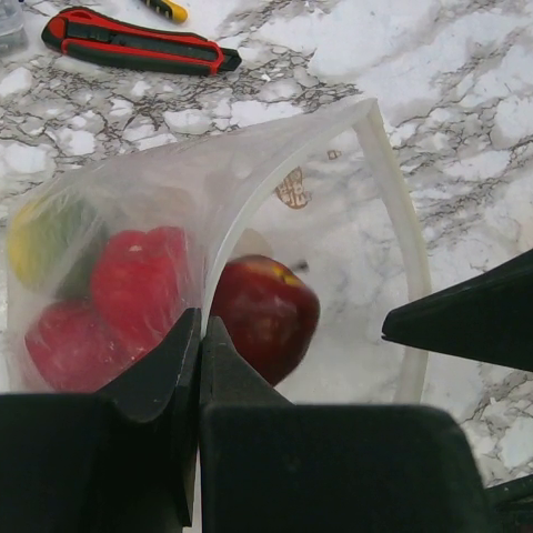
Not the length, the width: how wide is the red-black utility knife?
~3 cm.
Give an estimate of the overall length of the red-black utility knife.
~15 cm.
